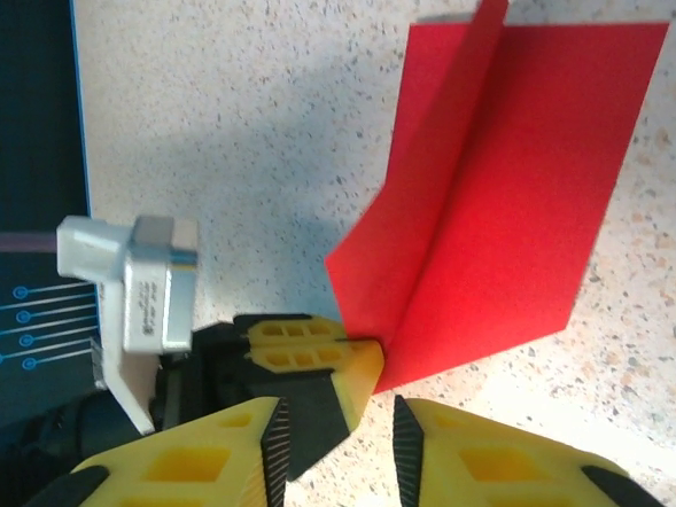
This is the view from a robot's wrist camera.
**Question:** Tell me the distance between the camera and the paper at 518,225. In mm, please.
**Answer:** 164

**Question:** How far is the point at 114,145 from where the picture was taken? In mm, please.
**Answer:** 514

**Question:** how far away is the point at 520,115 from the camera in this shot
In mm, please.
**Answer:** 159

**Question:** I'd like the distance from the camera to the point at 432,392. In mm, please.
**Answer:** 203

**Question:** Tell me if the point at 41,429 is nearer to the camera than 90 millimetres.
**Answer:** No.

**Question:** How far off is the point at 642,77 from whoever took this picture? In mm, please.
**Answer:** 131

